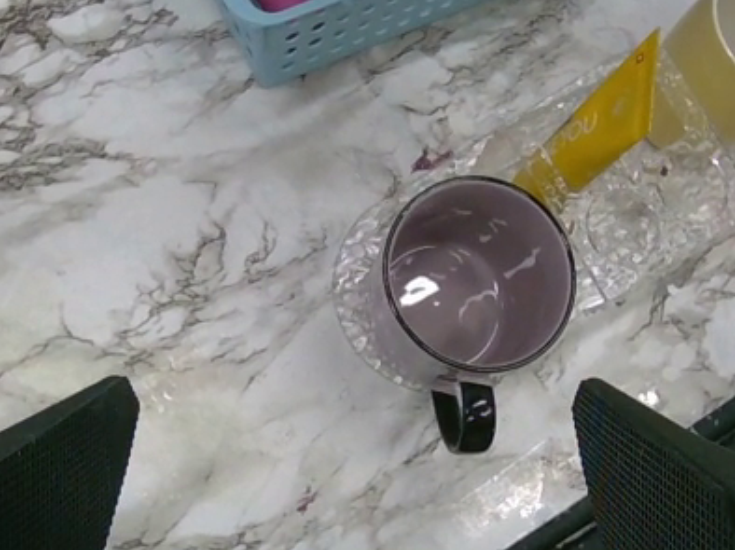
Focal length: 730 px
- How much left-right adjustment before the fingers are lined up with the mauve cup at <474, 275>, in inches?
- Right 2.2 inches.
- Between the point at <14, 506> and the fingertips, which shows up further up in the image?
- The fingertips.
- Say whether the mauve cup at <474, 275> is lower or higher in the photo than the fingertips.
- Higher.
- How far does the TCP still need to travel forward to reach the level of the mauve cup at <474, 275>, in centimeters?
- ~19.1 centimeters.
